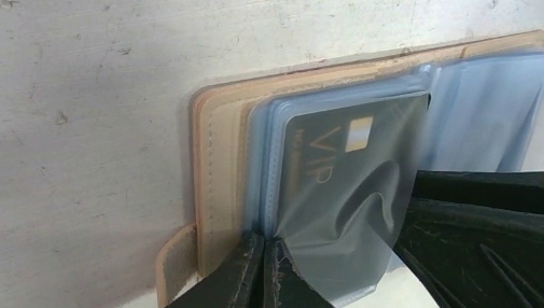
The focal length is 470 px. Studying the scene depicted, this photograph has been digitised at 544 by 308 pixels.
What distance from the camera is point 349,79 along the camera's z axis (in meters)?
0.145

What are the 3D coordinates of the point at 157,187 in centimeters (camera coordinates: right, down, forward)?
(-3.1, 0.9, 12.6)

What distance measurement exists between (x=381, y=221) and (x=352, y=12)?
0.076 metres

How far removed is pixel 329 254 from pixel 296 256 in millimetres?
14

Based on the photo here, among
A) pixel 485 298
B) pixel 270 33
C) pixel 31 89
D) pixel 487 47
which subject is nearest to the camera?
pixel 31 89

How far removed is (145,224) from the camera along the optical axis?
129mm

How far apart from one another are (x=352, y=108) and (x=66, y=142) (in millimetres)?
80

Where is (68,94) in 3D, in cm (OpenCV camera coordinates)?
(-4.4, -1.3, 10.2)

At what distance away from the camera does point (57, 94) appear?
0.101 meters

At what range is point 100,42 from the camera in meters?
0.101

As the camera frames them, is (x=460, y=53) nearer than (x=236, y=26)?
No

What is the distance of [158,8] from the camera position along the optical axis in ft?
0.343

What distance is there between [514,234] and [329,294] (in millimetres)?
72

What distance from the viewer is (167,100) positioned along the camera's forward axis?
11.6cm

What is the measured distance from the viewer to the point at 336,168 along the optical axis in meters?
0.148

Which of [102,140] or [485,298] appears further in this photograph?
[485,298]

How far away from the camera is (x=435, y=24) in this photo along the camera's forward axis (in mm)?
156

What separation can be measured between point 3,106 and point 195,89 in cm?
4.2

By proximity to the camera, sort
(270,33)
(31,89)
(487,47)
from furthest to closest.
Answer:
(487,47)
(270,33)
(31,89)

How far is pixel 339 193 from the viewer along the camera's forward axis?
15.4 centimetres

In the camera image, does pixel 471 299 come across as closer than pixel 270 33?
No

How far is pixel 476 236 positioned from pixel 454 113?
0.167 ft

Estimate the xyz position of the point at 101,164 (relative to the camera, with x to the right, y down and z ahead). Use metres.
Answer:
(-0.041, 0.003, 0.114)
